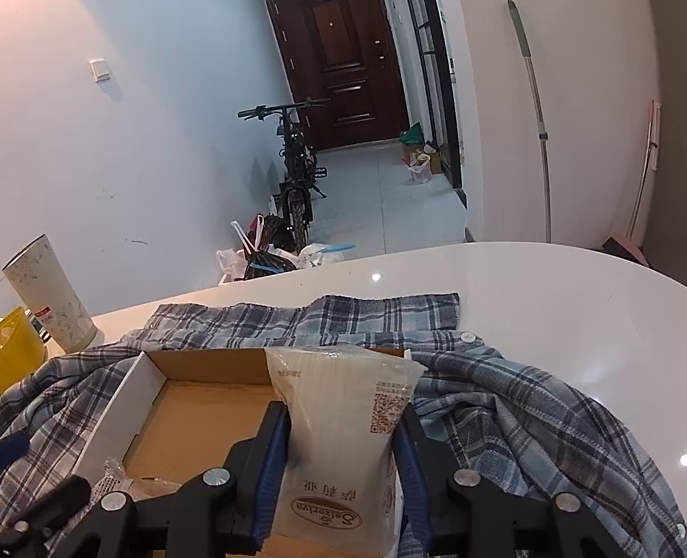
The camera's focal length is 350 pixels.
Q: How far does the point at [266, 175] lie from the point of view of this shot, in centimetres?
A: Around 253.2 centimetres
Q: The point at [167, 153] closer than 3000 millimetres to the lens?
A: Yes
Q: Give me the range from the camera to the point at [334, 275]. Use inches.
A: Around 15.7 inches
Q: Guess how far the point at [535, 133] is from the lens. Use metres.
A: Around 1.132 metres
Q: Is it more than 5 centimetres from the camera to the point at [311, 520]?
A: Yes
